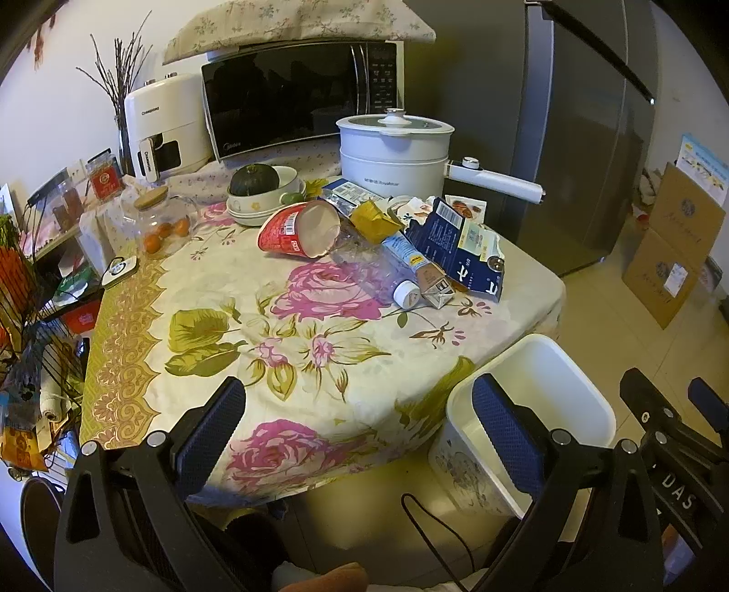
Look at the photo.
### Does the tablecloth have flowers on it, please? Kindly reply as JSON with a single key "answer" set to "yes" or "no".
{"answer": "yes"}

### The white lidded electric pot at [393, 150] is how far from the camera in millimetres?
About 426 millimetres from the camera.

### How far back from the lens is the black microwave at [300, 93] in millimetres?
483 millimetres, roughly.

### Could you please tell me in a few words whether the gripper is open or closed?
The gripper is open.

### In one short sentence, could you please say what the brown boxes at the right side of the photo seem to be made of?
They seem to be made of cardboard.

